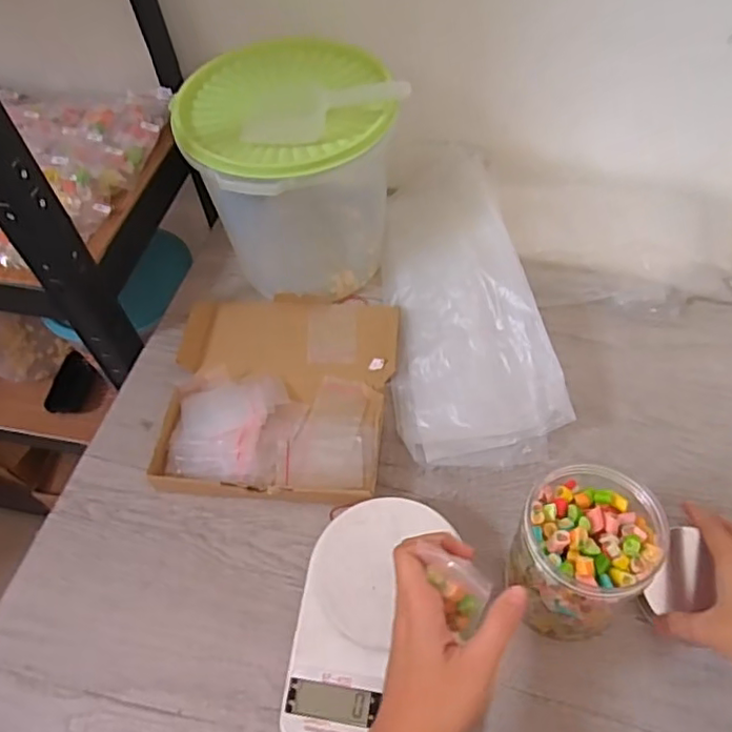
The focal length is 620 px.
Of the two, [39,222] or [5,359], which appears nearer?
[39,222]

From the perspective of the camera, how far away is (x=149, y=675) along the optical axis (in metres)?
0.478

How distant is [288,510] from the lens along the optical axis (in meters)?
0.553

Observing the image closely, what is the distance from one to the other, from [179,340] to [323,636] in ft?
1.159

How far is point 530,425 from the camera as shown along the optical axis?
0.554 metres

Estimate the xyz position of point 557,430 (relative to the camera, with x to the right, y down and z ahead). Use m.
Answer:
(0.179, 0.060, 0.573)

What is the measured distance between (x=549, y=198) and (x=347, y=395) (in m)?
0.332

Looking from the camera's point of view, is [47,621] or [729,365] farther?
[729,365]

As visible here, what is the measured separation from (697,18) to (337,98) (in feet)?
1.417

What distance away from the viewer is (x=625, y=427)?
0.579m

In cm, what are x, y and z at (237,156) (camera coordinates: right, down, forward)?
(-11.4, -18.6, 54.8)

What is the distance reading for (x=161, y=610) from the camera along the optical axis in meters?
0.507

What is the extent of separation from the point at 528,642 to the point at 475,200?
0.435 metres

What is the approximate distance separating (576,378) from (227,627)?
39.5 cm

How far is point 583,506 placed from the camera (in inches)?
16.76

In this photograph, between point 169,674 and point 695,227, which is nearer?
point 169,674

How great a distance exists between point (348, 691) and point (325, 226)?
472mm

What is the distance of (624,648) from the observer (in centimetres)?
46.4

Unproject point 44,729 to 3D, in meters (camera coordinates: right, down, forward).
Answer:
(-0.241, 0.273, 0.464)

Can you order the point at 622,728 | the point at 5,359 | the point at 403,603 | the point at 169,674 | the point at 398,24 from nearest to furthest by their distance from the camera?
the point at 403,603
the point at 622,728
the point at 169,674
the point at 398,24
the point at 5,359

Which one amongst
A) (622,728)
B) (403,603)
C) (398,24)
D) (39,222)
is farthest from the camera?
(398,24)

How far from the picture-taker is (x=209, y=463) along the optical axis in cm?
57.4

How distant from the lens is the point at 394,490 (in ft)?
1.814
